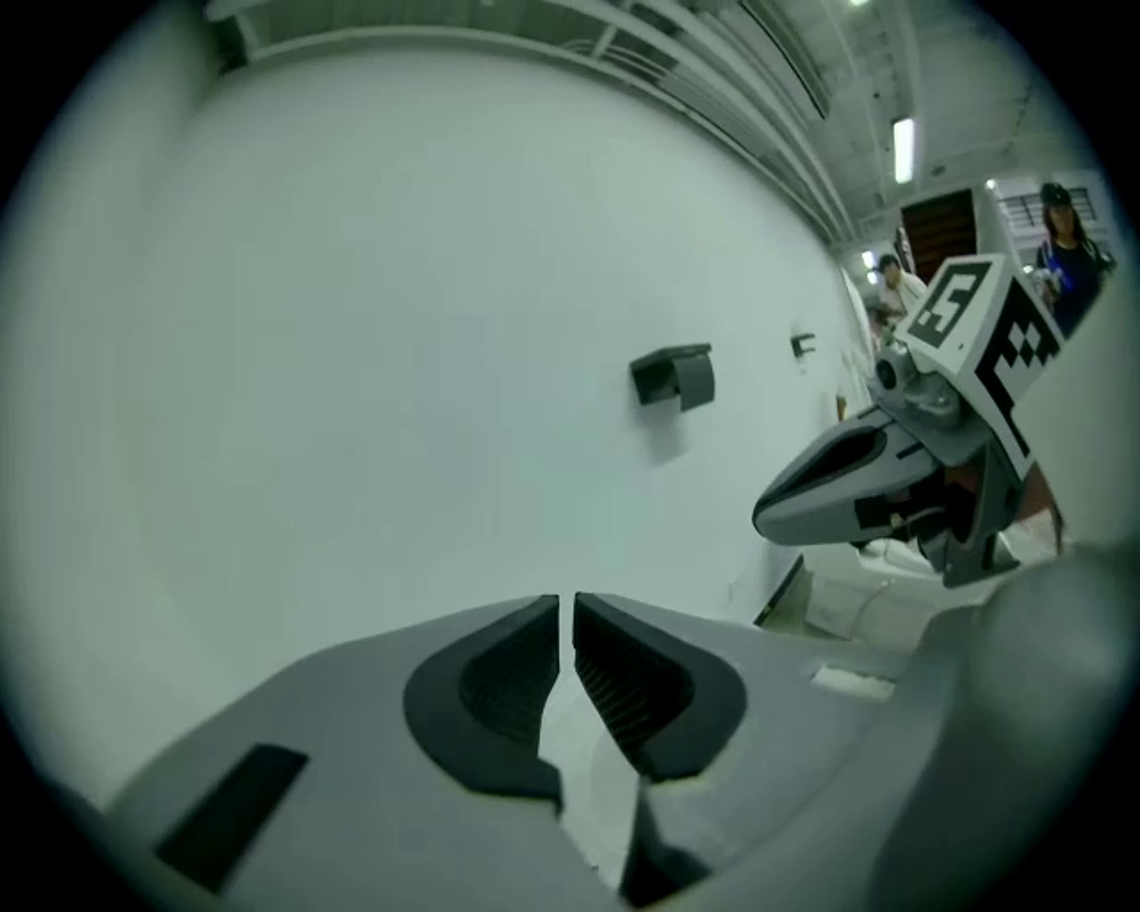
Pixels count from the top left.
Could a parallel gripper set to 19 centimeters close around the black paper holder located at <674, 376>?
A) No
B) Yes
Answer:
B
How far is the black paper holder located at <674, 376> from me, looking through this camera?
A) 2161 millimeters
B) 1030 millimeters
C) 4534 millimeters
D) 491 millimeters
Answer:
D
